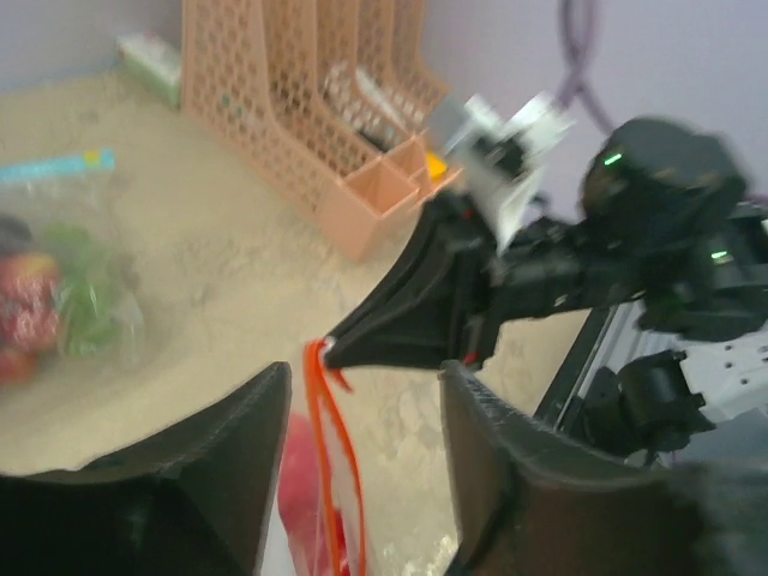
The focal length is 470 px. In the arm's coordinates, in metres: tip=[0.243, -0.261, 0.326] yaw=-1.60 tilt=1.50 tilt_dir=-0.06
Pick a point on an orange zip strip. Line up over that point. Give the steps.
Orange zip strip: at (318, 390)
Where the gripper would land: (248, 545)
Error right in the image ≈ 0.012 m
Error up in the image ≈ 0.058 m
Image right, in the arm's axes = (cos(yaw), sin(yaw)) = (cos(-1.60), sin(-1.60)) = (-0.029, -1.000)
Image up, in the arm's axes = (-sin(yaw), cos(yaw)) = (1.000, -0.029)
Move = error right * image right + error up * image up = 0.012 * (-0.029, -1.000) + 0.058 * (1.000, -0.029) = (0.058, -0.014) m
New position = tip + move = (0.243, -0.261) + (0.058, -0.014) = (0.301, -0.275) m
Length of the move = sqrt(0.058^2 + (-0.014)^2) = 0.060 m
Lined up before moving (within 0.02 m)? 0.060 >= 0.02, so no
